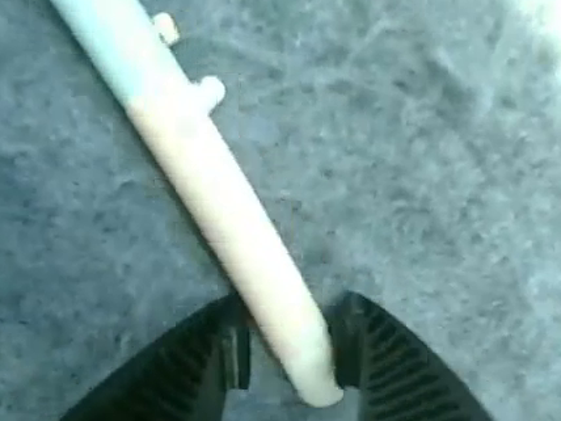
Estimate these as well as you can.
The pen near (163, 109) has a depth from the camera of 11 cm.
The spot at pixel (330, 211) lies at roughly 12 cm from the camera.
The spot at pixel (384, 78) lies at roughly 11 cm from the camera.
